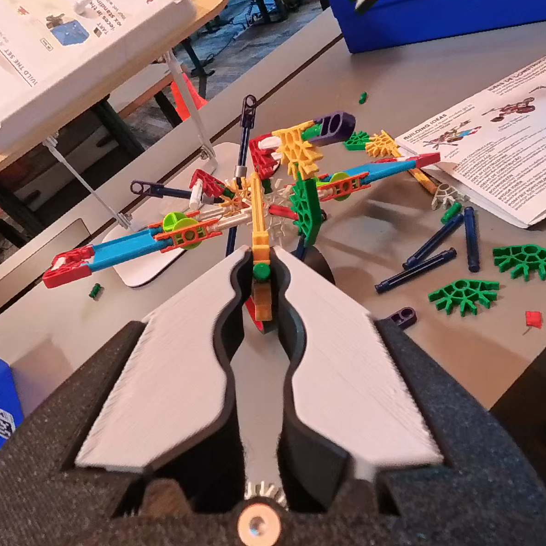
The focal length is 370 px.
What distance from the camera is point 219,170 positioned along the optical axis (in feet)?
1.59

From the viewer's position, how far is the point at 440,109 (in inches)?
14.30

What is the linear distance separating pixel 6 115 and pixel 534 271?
1.269 feet

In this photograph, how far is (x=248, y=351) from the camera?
0.27 m

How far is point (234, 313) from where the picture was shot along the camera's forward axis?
3.97 inches

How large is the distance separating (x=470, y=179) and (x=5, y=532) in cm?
29.5

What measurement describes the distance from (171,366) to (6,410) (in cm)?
31.9

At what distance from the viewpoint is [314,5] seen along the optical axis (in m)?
3.97

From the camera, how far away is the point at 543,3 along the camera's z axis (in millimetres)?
372

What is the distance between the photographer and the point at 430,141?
30.9 centimetres

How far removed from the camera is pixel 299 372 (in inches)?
3.13

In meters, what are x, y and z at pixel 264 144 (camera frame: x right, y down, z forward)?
(-0.005, -0.071, 0.211)

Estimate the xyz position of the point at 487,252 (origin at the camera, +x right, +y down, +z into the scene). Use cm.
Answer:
(13.4, -1.2, 23.6)

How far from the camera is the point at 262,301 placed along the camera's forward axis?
0.451 ft

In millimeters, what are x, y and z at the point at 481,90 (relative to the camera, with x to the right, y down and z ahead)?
(192, -167, 353)
